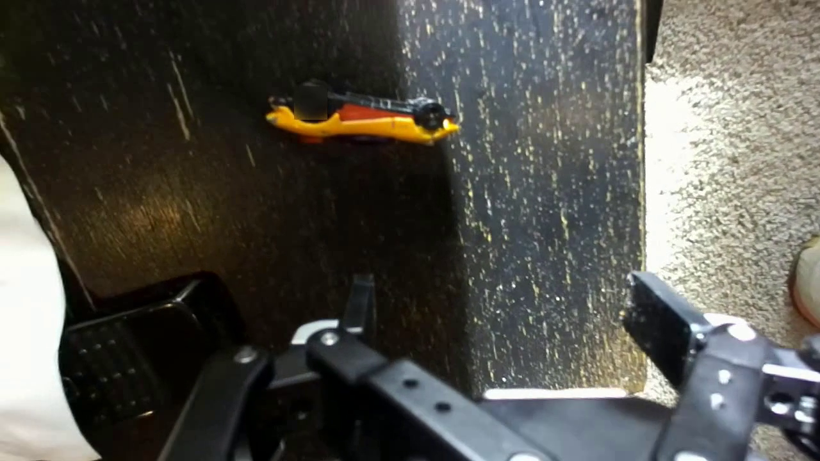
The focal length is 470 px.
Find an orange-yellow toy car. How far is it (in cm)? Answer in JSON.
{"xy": [365, 125], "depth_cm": 17.5}
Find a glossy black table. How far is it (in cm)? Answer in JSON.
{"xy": [545, 192], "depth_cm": 22.0}
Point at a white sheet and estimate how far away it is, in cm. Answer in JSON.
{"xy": [28, 320], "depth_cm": 21.1}
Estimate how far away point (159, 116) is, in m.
0.195
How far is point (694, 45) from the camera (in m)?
0.607
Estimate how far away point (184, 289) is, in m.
0.212
